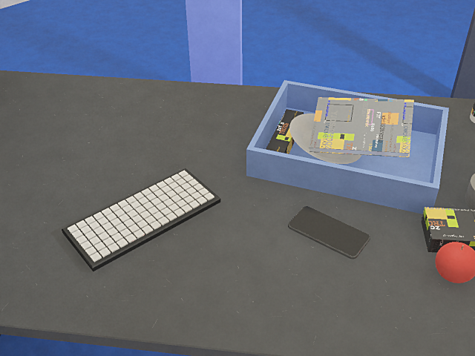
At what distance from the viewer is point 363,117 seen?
126.7cm

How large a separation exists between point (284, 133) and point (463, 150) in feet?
1.383

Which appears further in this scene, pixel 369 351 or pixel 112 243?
pixel 112 243

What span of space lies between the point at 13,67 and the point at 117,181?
7.334 ft

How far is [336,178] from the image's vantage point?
3.911 feet

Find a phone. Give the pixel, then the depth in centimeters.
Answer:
(329, 232), 112.7 centimeters

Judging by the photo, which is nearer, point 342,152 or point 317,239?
point 317,239

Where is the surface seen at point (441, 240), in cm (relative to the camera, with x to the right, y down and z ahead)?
(38.5, 11.8, 107.2)

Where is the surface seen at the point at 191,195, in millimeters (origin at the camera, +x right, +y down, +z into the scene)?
(-98, 37, 1205)

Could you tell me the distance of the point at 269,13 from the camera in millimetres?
3658

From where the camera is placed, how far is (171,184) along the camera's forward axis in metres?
1.229

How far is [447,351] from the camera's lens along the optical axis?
93.3 cm

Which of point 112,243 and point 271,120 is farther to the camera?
point 271,120

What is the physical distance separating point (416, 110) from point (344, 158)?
8.88 inches

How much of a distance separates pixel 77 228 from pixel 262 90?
2.149 feet

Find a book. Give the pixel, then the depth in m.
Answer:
(362,127), 1.253 m

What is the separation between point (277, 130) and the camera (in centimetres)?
133.5

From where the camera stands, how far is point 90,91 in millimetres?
1548

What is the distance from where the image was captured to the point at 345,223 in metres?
1.146
